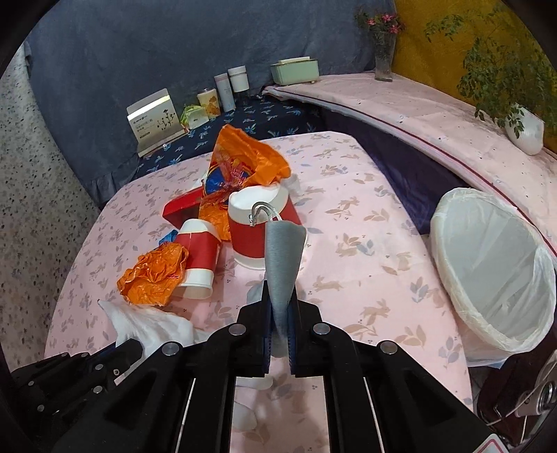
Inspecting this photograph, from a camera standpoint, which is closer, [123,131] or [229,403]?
[229,403]

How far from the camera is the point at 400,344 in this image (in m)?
0.156

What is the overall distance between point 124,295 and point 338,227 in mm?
261

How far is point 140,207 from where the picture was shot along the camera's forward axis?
0.397m

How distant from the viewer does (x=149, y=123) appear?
72.2 centimetres

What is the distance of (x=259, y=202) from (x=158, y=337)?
14.5 centimetres

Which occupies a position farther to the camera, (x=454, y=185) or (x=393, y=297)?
(x=454, y=185)

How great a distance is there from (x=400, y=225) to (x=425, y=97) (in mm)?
716

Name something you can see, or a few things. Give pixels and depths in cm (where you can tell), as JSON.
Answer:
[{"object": "bench", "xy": [366, 251], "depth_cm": 23.1}, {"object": "grey drawstring pouch", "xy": [283, 258]}]

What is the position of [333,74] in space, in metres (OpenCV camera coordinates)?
(0.290, -0.866, 0.910)

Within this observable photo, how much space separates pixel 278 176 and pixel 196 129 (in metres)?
0.751

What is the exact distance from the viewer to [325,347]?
69 millimetres

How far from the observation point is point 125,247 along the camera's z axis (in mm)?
315

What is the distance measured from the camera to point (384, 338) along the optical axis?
165mm

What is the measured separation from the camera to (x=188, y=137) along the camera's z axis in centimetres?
71.0

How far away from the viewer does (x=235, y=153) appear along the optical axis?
205mm

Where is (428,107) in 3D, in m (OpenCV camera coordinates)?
(0.459, -0.390, 0.461)

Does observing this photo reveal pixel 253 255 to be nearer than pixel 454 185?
Yes
